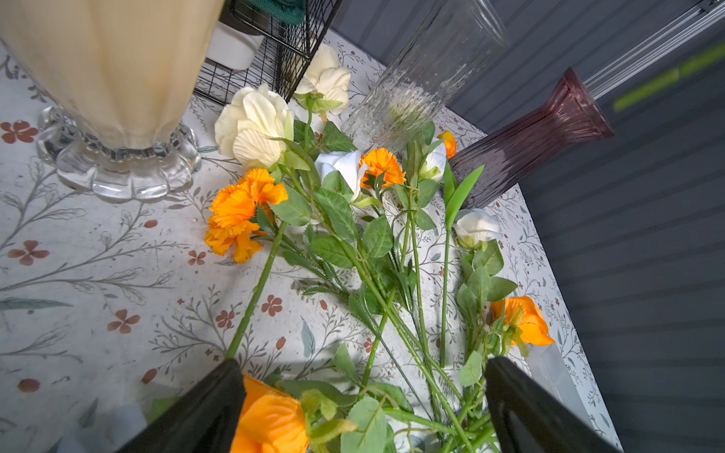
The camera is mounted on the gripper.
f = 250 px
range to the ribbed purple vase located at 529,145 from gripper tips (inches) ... 14.9
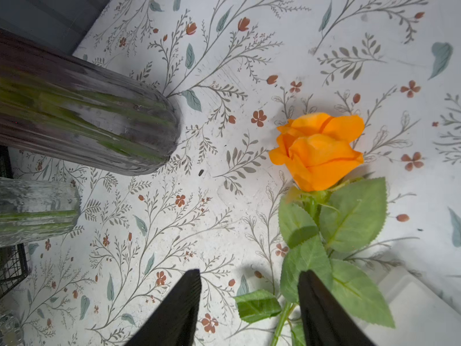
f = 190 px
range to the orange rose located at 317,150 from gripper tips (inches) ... 3.4
